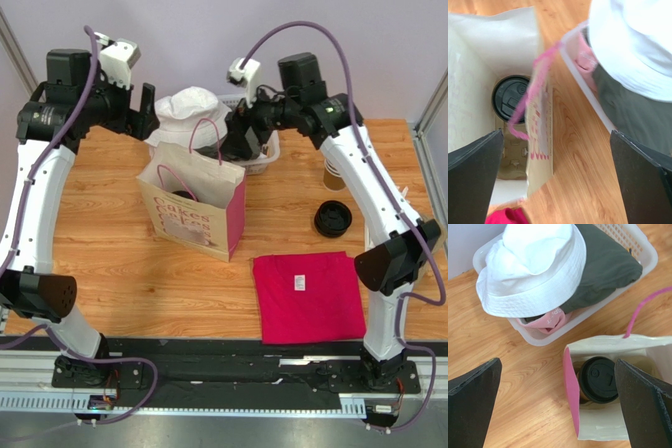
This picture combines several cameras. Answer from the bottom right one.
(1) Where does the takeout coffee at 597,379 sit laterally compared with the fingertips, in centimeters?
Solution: Right by 7.2 centimeters.
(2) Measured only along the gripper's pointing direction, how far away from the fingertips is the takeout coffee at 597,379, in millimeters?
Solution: 101 millimeters.
